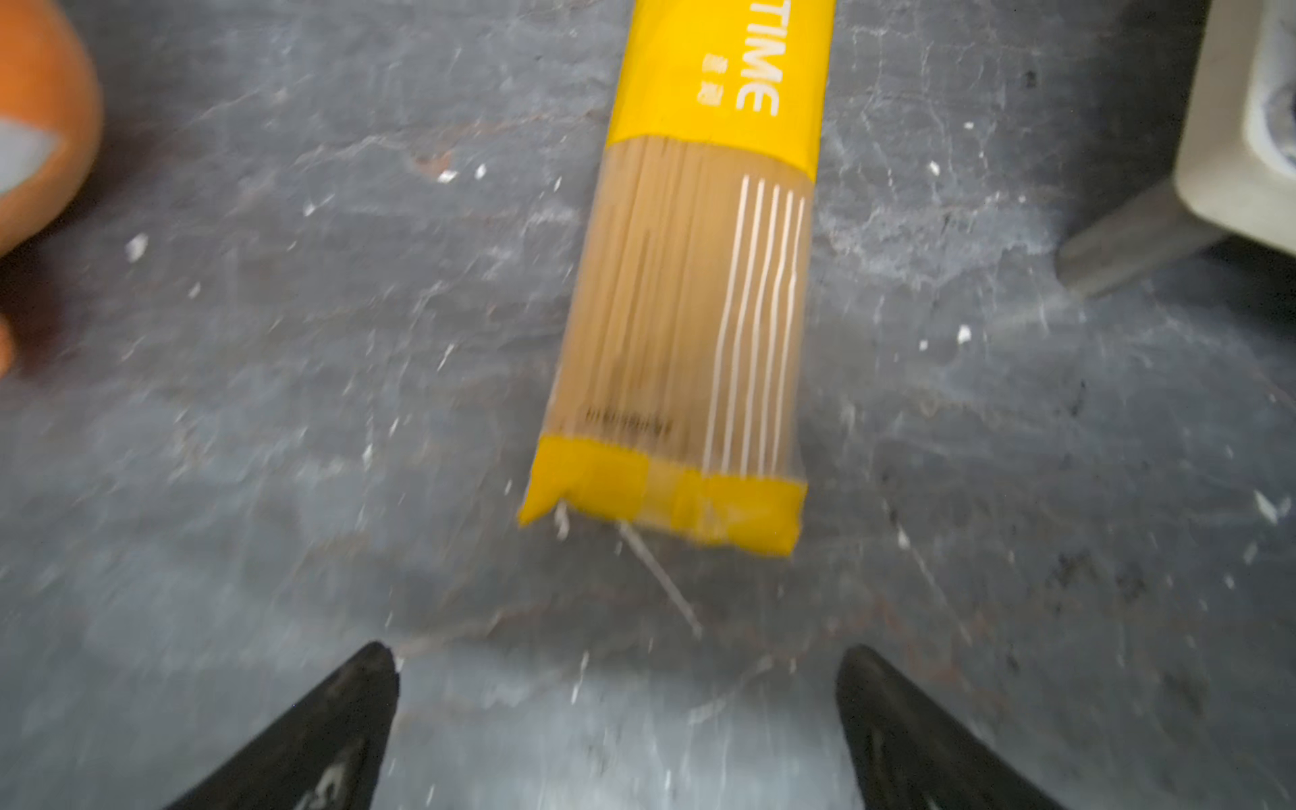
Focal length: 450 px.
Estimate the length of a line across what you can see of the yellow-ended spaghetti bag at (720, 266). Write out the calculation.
Real span ~ 7.8 cm
Edges: (583, 249), (806, 277)
Span in pixels = sqrt((806 - 583)**2 + (277 - 249)**2) = 225 px
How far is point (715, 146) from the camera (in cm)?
16.0
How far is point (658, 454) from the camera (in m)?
0.13
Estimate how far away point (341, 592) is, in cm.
15.6
